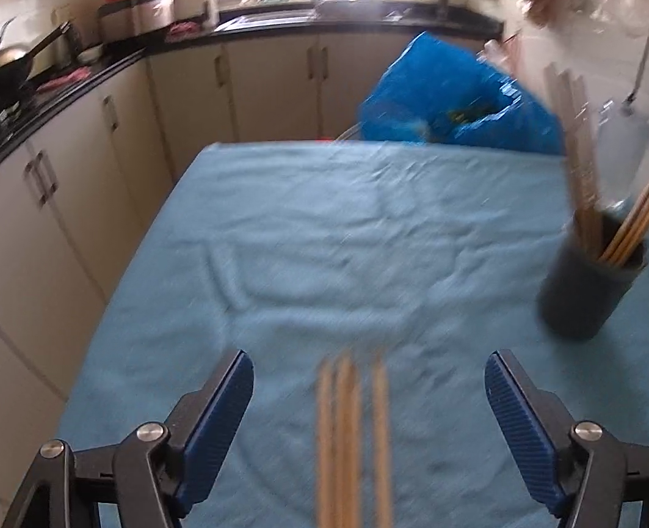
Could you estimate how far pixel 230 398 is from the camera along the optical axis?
0.323 ft

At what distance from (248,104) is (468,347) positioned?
4.695 feet

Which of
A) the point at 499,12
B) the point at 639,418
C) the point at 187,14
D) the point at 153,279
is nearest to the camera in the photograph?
the point at 639,418

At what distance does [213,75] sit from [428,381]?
147.8 centimetres

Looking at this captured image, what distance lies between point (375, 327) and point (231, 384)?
0.757 ft

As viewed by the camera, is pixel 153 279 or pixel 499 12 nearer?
pixel 153 279

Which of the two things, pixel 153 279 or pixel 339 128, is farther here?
pixel 339 128

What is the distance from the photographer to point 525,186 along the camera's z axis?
1.555ft

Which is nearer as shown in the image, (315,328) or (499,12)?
(315,328)

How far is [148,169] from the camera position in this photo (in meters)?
1.473

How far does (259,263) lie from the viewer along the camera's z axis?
1.252ft

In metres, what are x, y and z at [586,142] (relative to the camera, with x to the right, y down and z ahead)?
(0.221, -0.104, 0.251)

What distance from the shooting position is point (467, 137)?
1.930 feet

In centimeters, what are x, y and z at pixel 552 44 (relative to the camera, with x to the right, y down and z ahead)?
(63.7, -63.9, 79.5)

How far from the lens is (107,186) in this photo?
3.859 ft

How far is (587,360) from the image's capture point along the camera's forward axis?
0.889 feet

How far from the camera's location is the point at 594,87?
64.4cm

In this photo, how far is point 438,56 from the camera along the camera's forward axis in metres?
0.689

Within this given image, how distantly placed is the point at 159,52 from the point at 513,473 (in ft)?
5.556

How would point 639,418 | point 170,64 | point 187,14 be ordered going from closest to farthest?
point 639,418 < point 170,64 < point 187,14

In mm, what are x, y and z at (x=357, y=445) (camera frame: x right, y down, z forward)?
(20, 127, 241)

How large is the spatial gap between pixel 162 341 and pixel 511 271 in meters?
0.351

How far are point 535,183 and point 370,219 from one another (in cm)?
26.9
